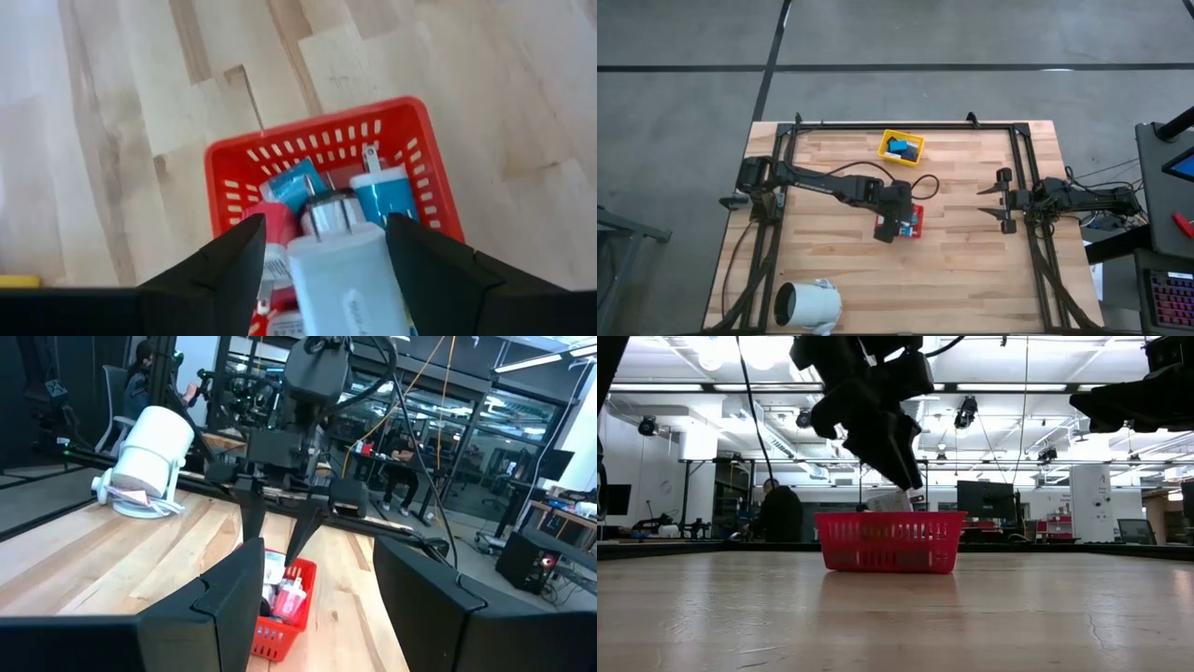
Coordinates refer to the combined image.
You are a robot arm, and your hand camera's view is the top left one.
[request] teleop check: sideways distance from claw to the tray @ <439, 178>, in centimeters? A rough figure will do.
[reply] 5 centimeters to the right
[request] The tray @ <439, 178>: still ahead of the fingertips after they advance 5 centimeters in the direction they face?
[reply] no
